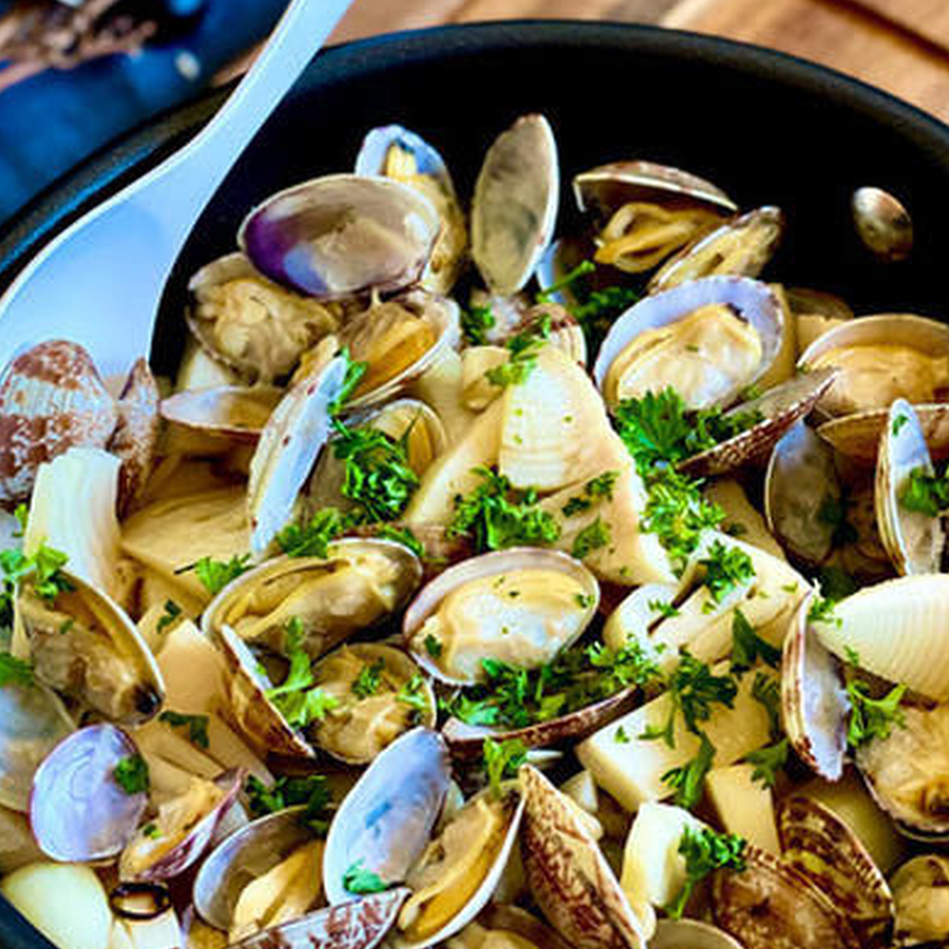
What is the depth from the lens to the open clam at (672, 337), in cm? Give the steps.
Edges: (602, 343), (786, 343)
Real size parallel to the image plane ≈ 4.0 cm
Apparent size = 786 − 602 = 184 px
Focal length ≈ 2870 px
Distance from the camera = focal length × real size / apparent size = 2870 × 4.0 / 184 = 62.4 cm
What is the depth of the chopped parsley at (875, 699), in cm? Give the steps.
Edges: (855, 661), (855, 748)
Real size parallel to the image plane ≈ 1.8 cm
Apparent size = 748 − 661 = 87 px
Distance from the camera = focal length × real size / apparent size = 2870 × 1.8 / 87 = 59.4 cm
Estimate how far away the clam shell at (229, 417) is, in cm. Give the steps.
Edges: (161, 403), (272, 415)
Real size parallel to the image plane ≈ 2.4 cm
Apparent size = √((272 − 161)² + (415 − 403)²) = 112 px
Distance from the camera = focal length × real size / apparent size = 2870 × 2.4 / 112 = 61.5 cm
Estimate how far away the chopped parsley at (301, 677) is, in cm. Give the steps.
Edges: (284, 627), (325, 717)
Real size parallel to the image plane ≈ 2.0 cm
Apparent size = √((325 − 284)² + (717 − 627)²) = 99 px
Distance from the camera = focal length × real size / apparent size = 2870 × 2.0 / 99 = 58.0 cm
